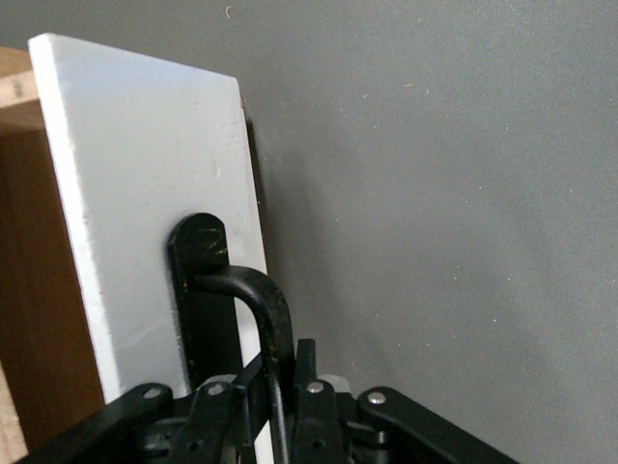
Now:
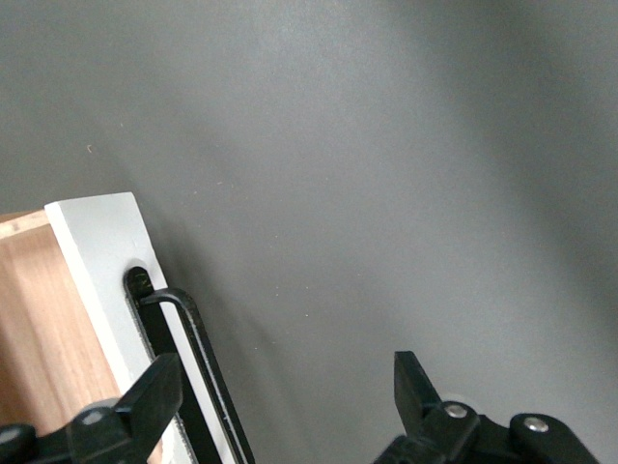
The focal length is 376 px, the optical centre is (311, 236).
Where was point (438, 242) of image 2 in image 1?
out of view
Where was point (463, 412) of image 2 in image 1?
on the gripper
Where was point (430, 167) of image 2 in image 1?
out of view
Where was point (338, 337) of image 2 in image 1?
[529, 362]
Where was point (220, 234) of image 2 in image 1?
[384, 167]
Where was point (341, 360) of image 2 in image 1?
[523, 395]
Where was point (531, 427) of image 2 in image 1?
on the gripper
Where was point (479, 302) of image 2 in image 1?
out of view
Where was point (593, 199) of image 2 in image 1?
out of view
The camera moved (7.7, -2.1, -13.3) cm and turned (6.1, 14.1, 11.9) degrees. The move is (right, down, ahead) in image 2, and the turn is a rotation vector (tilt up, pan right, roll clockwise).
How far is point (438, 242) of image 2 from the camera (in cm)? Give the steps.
In image 1: out of view, so can't triangulate
Depth ≈ 39.4 cm
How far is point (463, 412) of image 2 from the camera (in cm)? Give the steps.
In image 1: it moves with the camera, so can't triangulate
Depth ≈ 10.3 cm
